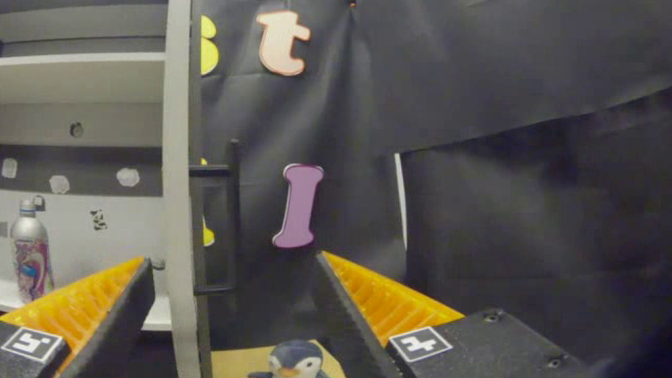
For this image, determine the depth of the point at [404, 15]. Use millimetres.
998
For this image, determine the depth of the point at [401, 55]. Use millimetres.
1045
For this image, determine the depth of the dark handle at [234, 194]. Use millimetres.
235
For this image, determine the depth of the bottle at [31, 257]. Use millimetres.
344
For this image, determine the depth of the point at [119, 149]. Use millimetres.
620
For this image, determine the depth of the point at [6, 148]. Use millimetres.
475
